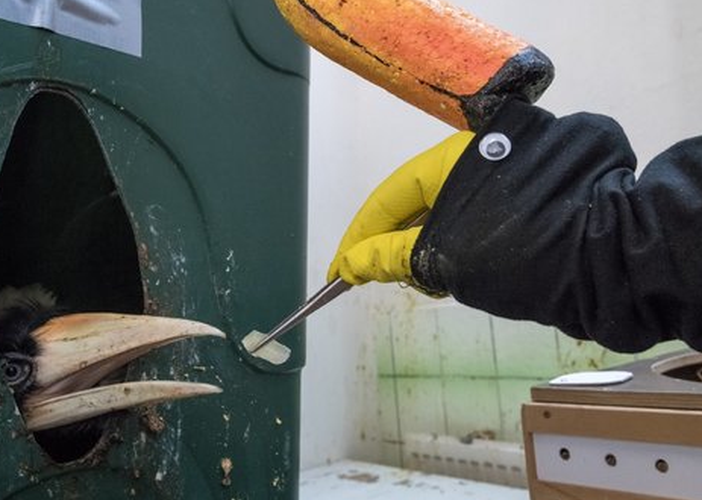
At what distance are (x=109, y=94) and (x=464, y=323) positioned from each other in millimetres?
1311

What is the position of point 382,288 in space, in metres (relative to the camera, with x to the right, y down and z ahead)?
(0.10, 0.12, 1.91)

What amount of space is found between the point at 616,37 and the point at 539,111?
125cm

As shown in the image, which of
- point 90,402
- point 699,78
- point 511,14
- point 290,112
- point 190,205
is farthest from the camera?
point 511,14

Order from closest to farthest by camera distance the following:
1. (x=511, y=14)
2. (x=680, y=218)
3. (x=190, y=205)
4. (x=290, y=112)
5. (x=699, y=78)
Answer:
(x=680, y=218) → (x=190, y=205) → (x=290, y=112) → (x=699, y=78) → (x=511, y=14)

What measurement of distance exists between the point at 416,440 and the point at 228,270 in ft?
4.24

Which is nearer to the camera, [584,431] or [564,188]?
[564,188]

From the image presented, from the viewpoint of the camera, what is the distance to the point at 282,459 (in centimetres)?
65

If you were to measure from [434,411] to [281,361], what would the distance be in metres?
1.17

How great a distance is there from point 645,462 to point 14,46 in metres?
0.79

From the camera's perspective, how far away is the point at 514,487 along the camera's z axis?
1517 mm

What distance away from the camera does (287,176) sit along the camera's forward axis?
27.0 inches

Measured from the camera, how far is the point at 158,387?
489 mm

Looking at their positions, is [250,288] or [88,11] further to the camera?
[250,288]

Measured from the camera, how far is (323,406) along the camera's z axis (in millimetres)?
1826

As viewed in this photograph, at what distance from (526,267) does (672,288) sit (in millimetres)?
81

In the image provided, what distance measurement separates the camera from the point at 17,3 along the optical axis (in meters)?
0.48

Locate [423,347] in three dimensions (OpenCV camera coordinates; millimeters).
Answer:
(205, 277, 1781)

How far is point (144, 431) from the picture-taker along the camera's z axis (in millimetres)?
536

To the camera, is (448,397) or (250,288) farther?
(448,397)

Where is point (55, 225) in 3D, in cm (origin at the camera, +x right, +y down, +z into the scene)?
(-32, -3, 66)

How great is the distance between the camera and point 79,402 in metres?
0.48

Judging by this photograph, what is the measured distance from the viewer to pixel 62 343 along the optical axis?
0.52 metres
